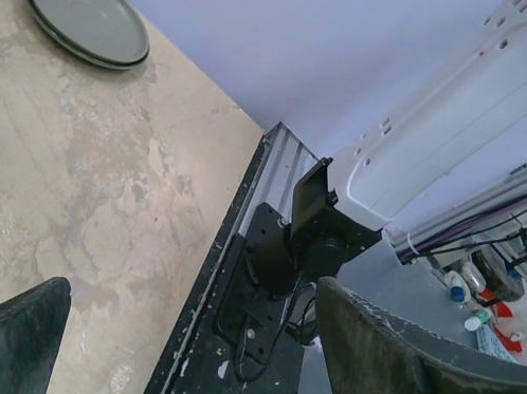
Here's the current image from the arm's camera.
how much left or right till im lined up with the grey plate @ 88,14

13.7 cm to the left

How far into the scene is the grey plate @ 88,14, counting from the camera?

~47.6 cm

